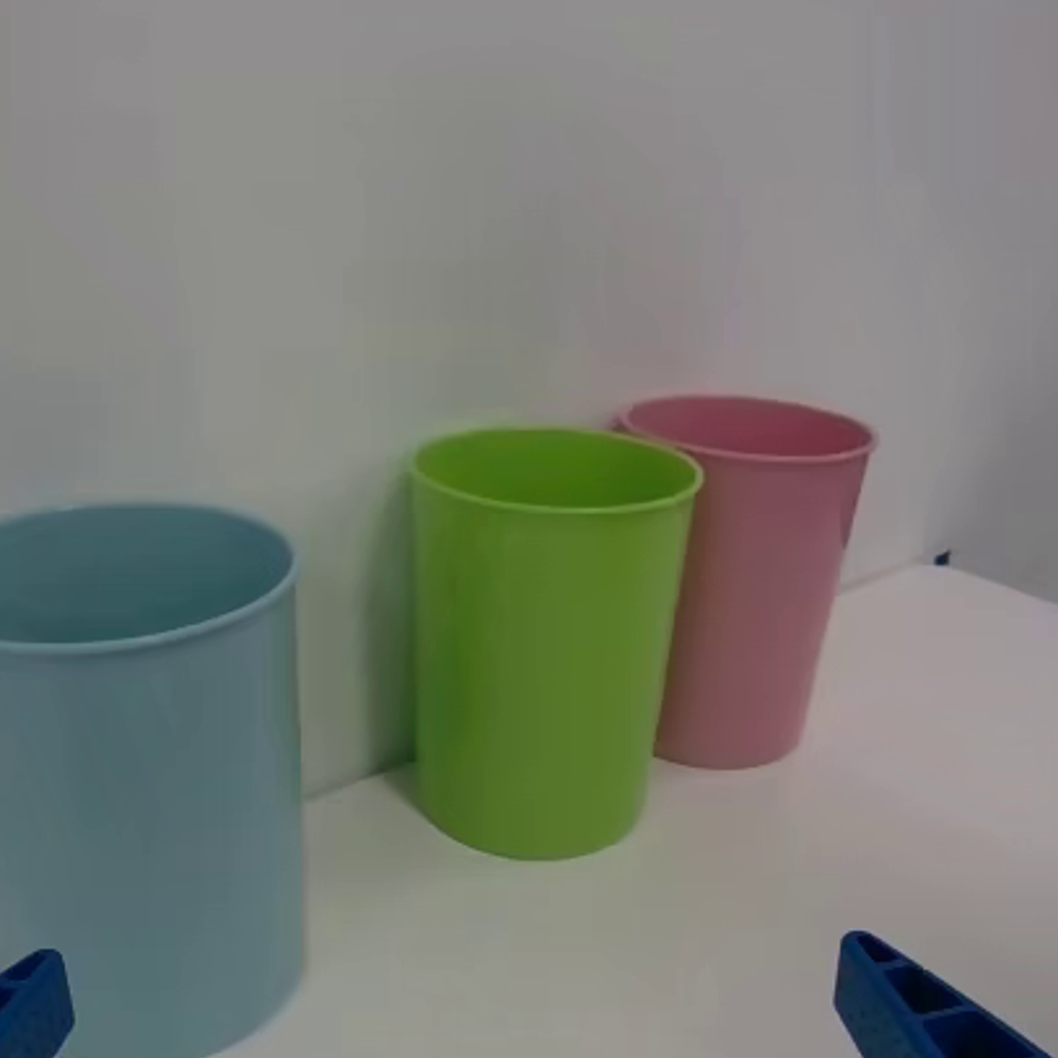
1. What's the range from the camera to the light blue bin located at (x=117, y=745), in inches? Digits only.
15.1
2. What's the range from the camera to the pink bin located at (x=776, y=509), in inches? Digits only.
24.3
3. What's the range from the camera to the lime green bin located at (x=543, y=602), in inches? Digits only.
21.0
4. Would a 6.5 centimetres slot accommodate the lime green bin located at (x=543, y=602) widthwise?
no
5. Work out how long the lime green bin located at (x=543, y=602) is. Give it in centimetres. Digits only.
26.3
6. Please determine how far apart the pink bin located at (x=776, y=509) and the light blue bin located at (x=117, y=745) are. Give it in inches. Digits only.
16.4
